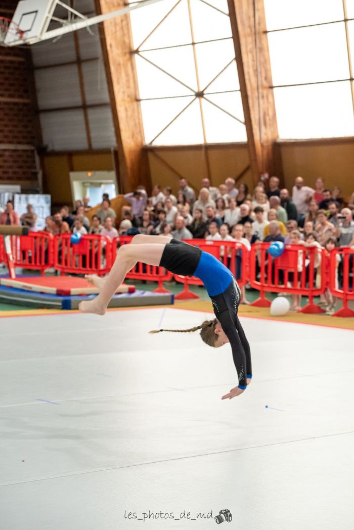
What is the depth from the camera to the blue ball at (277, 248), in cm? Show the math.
Edges: (276, 241), (276, 258)
True span across the view: about 24.9 cm
Apparent span = 258 - 241 = 17 px
Focal length: about 730 px
Depth = focal length * true span / apparent span = 730 * 24.9 / 17 = 1069.2 cm
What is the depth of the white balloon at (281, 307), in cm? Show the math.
Edges: (270, 306), (290, 306)
True span across the view: about 28.8 cm
Apparent span = 290 - 270 = 20 px
Depth = focal length * true span / apparent span = 730 * 28.8 / 20 = 1051.2 cm
